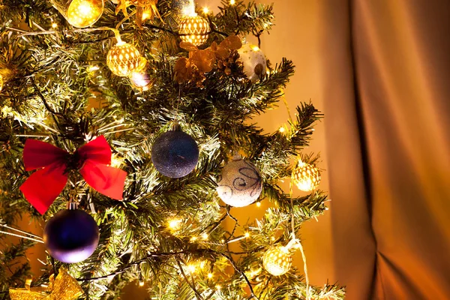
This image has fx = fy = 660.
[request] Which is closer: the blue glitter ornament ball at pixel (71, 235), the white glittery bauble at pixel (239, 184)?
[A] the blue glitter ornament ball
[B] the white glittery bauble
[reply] A
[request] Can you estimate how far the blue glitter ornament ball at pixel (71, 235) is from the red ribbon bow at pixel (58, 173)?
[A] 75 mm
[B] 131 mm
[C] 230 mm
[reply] A
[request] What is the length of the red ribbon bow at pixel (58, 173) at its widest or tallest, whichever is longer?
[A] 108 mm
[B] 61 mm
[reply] A
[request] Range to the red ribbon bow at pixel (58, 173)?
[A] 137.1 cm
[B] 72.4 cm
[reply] B
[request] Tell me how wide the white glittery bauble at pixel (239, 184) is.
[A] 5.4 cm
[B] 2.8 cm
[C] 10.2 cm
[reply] A
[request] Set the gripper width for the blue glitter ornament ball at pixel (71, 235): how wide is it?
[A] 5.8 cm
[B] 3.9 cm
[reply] A
